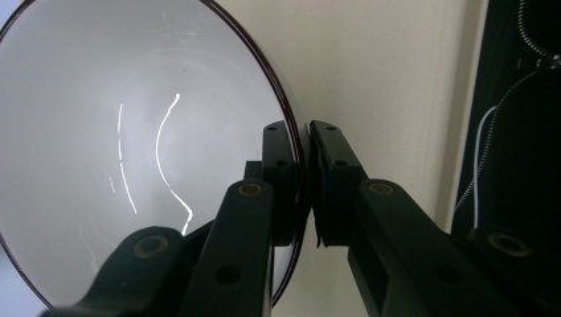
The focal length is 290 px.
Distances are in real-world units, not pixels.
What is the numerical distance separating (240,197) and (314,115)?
118 mm

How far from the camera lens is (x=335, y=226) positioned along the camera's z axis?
8.1 centimetres

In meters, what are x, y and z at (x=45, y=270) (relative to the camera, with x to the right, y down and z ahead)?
(-0.126, 0.060, 0.153)

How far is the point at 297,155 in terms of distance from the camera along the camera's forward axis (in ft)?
0.303

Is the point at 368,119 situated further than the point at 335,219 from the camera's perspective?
Yes

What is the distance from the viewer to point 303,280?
0.677ft

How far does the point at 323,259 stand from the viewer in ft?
0.657

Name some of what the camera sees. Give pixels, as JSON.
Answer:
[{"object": "white bowl", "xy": [132, 144]}]

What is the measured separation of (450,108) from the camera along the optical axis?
6.44 inches

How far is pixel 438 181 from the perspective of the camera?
174 millimetres

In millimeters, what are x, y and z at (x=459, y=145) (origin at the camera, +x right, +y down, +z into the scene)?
(104, -7, 166)

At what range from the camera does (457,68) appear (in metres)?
0.158

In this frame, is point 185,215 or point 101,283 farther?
point 185,215

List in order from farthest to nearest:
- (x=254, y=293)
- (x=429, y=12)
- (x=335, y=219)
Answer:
(x=429, y=12), (x=335, y=219), (x=254, y=293)

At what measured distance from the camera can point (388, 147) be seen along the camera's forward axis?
175 millimetres

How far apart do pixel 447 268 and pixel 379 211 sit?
0.059ft

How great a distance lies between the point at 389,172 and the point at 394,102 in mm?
43

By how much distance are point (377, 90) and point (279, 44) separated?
6.4cm
